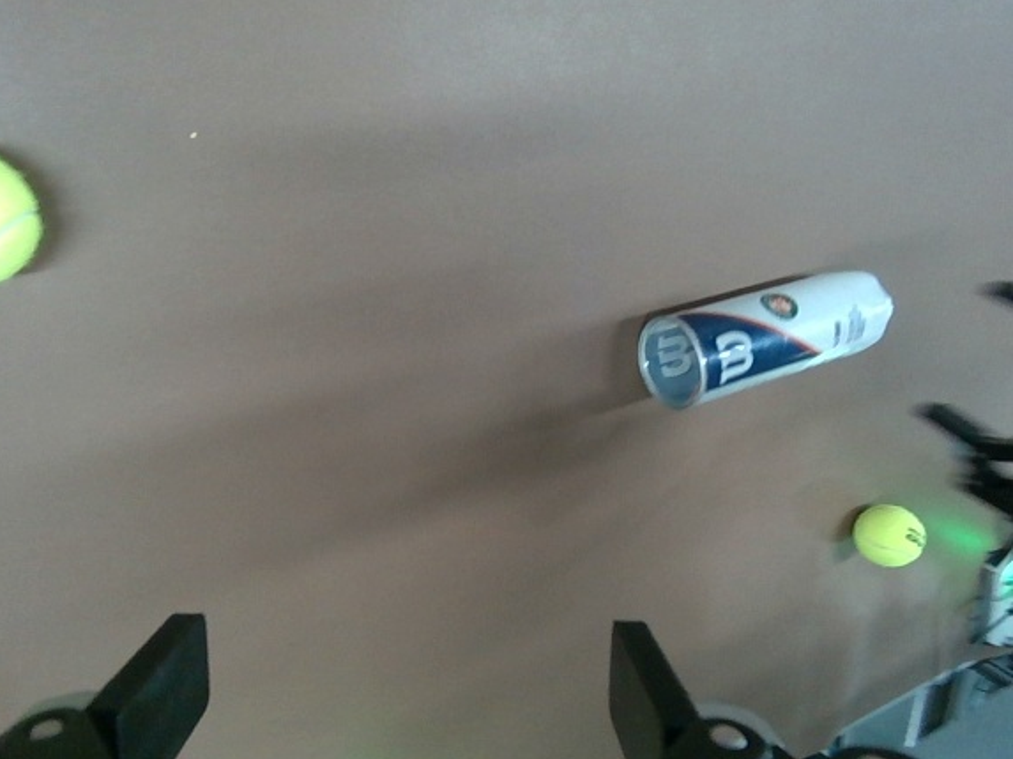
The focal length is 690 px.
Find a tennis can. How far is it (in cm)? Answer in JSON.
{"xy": [766, 335], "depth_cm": 52.7}
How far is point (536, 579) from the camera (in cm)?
60.9
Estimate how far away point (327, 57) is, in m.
0.404
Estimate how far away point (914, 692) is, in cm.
97.7
